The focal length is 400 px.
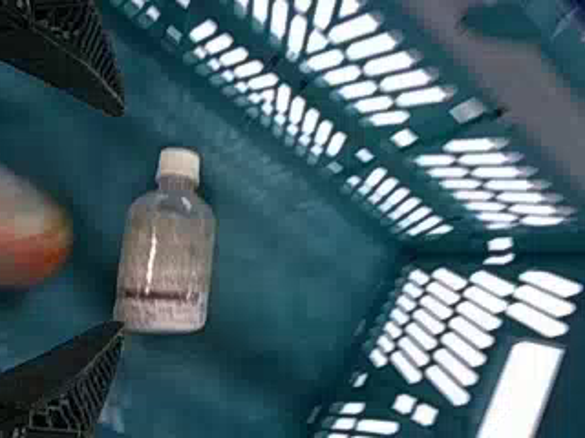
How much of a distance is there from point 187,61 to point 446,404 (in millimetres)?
322

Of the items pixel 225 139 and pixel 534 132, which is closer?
pixel 534 132

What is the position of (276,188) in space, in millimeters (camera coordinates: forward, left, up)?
(369, 15, 28)

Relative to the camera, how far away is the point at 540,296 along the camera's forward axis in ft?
0.84

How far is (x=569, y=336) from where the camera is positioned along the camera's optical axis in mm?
223

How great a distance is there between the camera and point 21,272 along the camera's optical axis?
251 millimetres

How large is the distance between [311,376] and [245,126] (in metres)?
0.24

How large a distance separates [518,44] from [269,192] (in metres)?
0.24

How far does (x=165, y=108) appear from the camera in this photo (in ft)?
1.10

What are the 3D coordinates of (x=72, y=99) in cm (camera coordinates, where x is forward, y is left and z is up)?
(30.8, 17.4, 9.5)

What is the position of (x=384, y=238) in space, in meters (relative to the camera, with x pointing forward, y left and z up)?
(0.404, -0.093, -0.019)

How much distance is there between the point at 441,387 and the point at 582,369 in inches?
3.63

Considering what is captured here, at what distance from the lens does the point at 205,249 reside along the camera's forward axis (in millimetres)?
281

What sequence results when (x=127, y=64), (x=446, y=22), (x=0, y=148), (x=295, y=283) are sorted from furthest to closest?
(x=295, y=283)
(x=127, y=64)
(x=0, y=148)
(x=446, y=22)

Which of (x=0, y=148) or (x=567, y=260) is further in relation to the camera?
(x=0, y=148)

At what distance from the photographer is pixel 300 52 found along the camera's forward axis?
241 mm

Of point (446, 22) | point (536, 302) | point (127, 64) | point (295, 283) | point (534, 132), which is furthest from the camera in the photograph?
point (295, 283)

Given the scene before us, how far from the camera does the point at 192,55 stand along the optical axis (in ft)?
1.02

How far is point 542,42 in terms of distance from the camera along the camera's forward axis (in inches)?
6.37

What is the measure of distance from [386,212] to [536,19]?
223 mm

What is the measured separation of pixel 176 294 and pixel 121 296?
3.7 centimetres

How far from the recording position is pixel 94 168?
1.019ft
